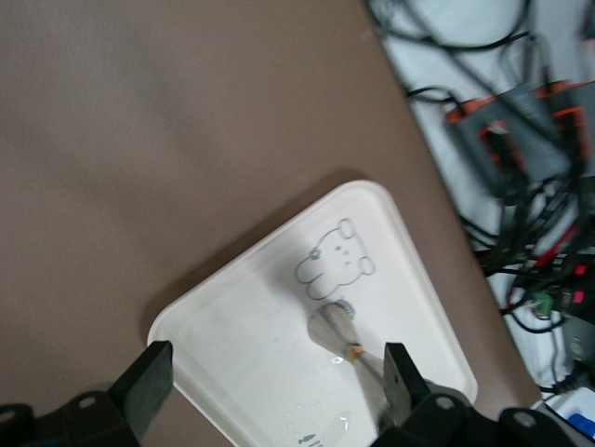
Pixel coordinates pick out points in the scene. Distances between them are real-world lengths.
Please compute the straight-line distance between point x=459, y=66 and point x=86, y=233.
Answer: 32.5 centimetres.
depth of point x=206, y=91
Answer: 23.9 centimetres.
Estimate the distance between the camera and point x=40, y=154.
Answer: 21.5 centimetres.
Need to know the nearer one: point x=135, y=315 or point x=182, y=16.
Answer: Point x=182, y=16.
Tell me how far into the scene point x=86, y=233 sits, measured from the camera.
Answer: 23.4 centimetres.
For my depth test, please say which of point x=152, y=224 and point x=459, y=66 is the farther object.
Answer: Point x=459, y=66.
